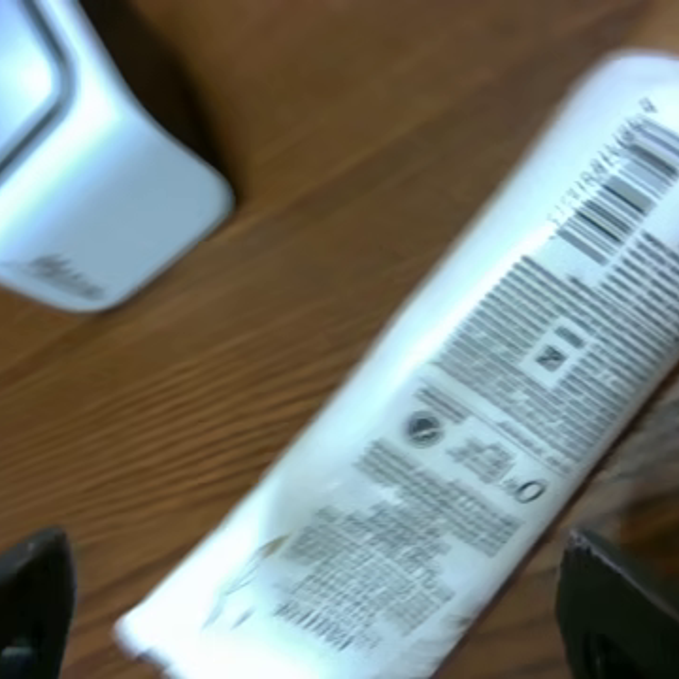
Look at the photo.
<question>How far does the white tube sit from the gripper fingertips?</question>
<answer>7.0 cm.</answer>
